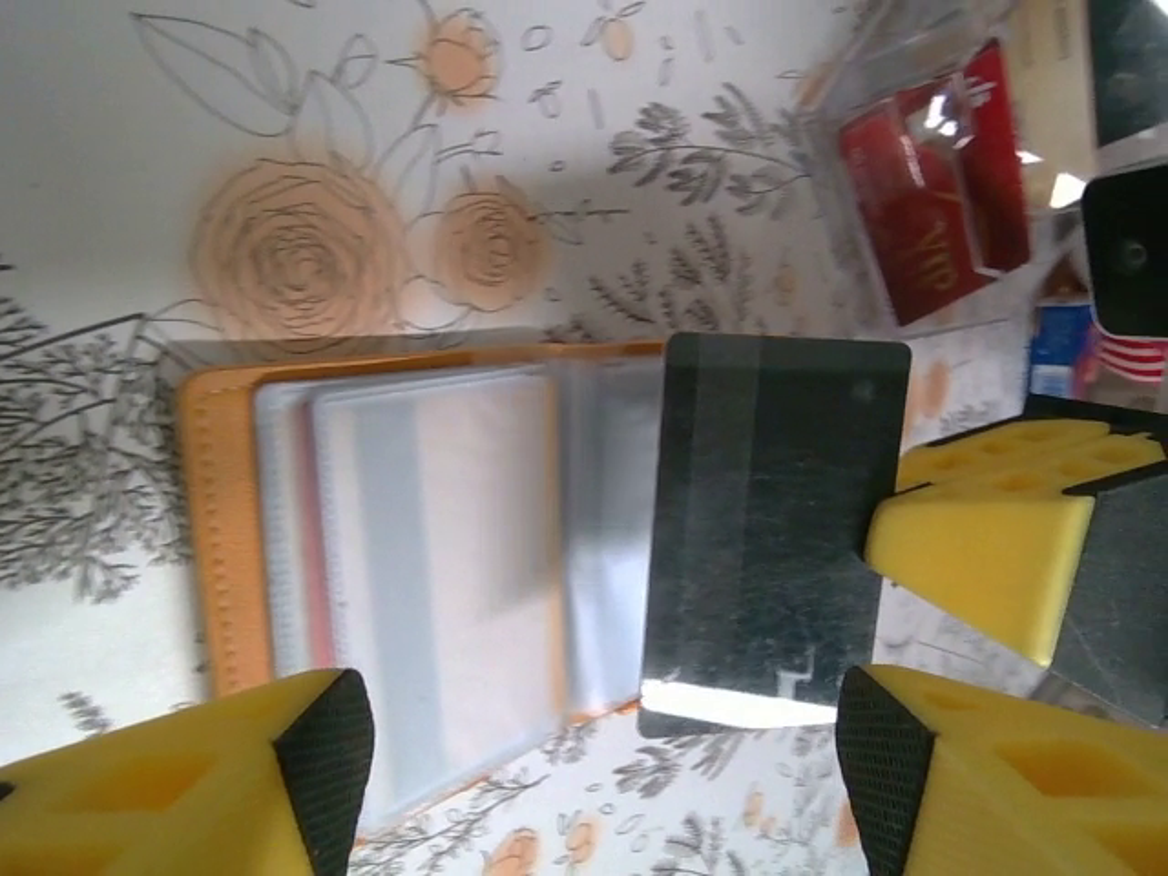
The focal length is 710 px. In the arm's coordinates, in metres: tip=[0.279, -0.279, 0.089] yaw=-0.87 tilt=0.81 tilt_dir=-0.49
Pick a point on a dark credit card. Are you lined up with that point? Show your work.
Dark credit card: at (776, 530)
Spot straight below the gripper: (376, 577)
Offset right in the picture ~ 0.064 m
Offset up in the picture ~ 0.005 m
Picture right, in the arm's axes = (cos(yaw), sin(yaw)) = (cos(-0.87), sin(-0.87)) = (0.645, -0.764)
Picture up, in the arm's axes = (-sin(yaw), cos(yaw)) = (0.764, 0.645)
Move = offset right * picture right + offset up * picture up = 0.064 * (0.645, -0.764) + 0.005 * (0.764, 0.645) = (0.045, -0.046) m
Goal = tip + move = (0.279, -0.279) + (0.045, -0.046) = (0.324, -0.325) m
Distance to move = sqrt(0.045**2 + (-0.046)**2) = 0.064 m
Lined up (within 0.02 m)? 0.064 >= 0.02, so no
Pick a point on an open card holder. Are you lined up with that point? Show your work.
Open card holder: at (238, 530)
Spot straight below the gripper: (376, 577)
Offset right in the picture ~ -0.024 m
Offset up in the picture ~ 0.014 m
Picture right, in the arm's axes = (cos(yaw), sin(yaw)) = (cos(-0.87), sin(-0.87)) = (0.645, -0.764)
Picture up, in the arm's axes = (-sin(yaw), cos(yaw)) = (0.764, 0.645)
Move = offset right * picture right + offset up * picture up = -0.024 * (0.645, -0.764) + 0.014 * (0.764, 0.645) = (-0.005, 0.027) m
Goal = tip + move = (0.279, -0.279) + (-0.005, 0.027) = (0.274, -0.252) m
Distance to move = sqrt((-0.005)**2 + 0.027**2) = 0.027 m
Lined up (within 0.02 m)? 0.027 >= 0.02, so no
